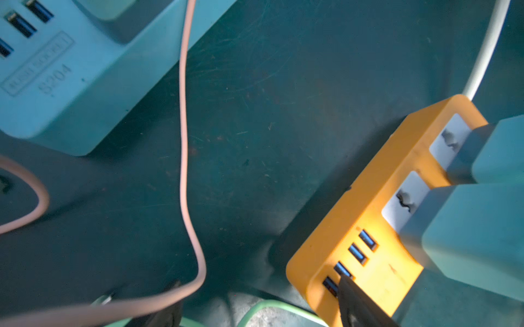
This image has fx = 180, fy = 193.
Is the blue power strip at column 75, row 78 positioned to the left or right of the gripper in this frame? Answer in JSON.
=> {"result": "left"}
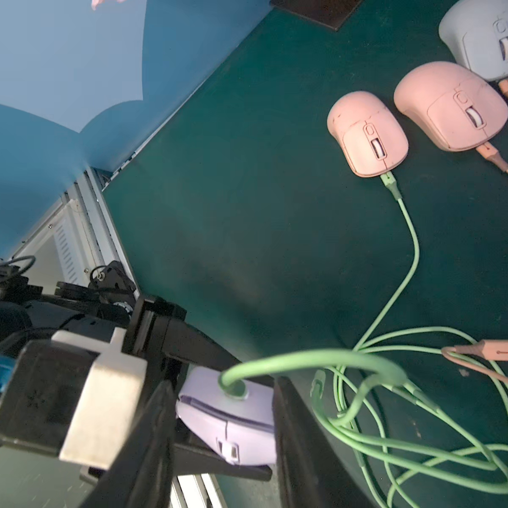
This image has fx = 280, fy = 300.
Is the mouse at column 365, row 128 positioned to the left or right of the gripper in this frame? Answer in JSON.
=> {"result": "right"}
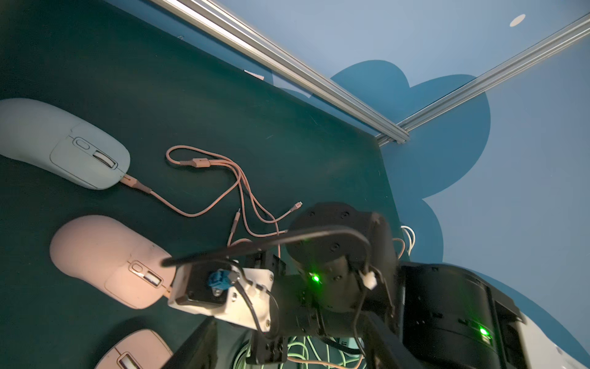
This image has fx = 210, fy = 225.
Is the pink mouse at column 103, row 254 positioned to the left or right of the gripper in this frame? Answer in JSON.
=> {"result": "left"}
